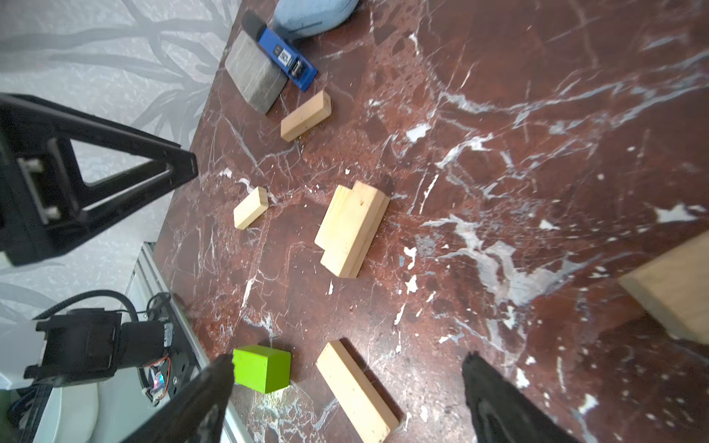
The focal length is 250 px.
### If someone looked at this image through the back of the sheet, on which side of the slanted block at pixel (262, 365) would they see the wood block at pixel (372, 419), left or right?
left

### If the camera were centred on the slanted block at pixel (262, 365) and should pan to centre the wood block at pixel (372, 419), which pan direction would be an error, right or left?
left

